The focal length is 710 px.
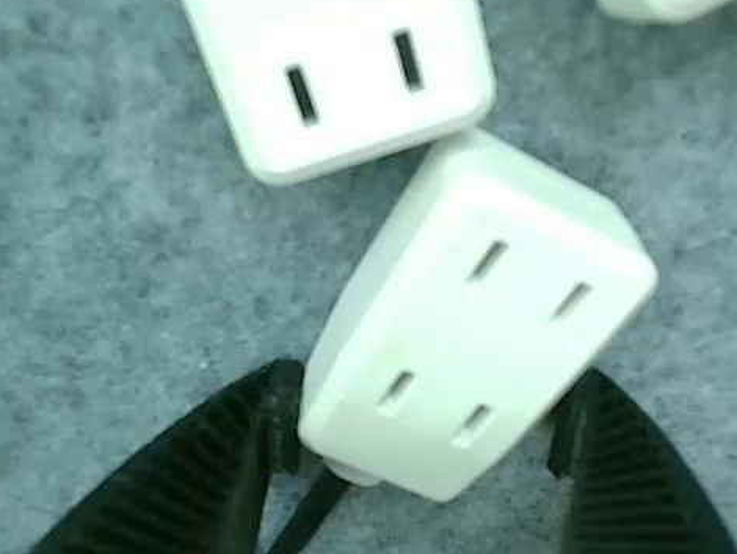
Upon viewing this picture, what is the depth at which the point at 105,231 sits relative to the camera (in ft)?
0.342

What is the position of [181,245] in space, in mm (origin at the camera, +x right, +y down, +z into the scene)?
(-28, -5, 105)

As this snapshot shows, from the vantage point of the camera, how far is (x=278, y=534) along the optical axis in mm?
131

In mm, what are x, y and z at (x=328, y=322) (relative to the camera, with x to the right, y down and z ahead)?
(-6, 7, 110)

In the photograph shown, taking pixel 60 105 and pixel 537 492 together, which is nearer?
pixel 60 105

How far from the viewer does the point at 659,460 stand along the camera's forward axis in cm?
9.3

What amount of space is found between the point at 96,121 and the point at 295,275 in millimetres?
36

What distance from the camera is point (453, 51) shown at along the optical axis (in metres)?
0.075

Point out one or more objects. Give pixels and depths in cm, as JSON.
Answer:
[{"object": "small white outlet block", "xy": [475, 322], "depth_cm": 8.9}]

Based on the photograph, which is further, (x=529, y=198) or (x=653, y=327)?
(x=653, y=327)

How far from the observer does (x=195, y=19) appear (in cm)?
7.3

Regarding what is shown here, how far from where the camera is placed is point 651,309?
0.367ft

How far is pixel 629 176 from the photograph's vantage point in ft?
0.335

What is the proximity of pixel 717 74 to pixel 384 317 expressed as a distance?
0.183ft

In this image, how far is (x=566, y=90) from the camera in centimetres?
9.7

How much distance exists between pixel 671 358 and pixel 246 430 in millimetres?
68

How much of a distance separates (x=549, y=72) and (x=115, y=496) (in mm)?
79
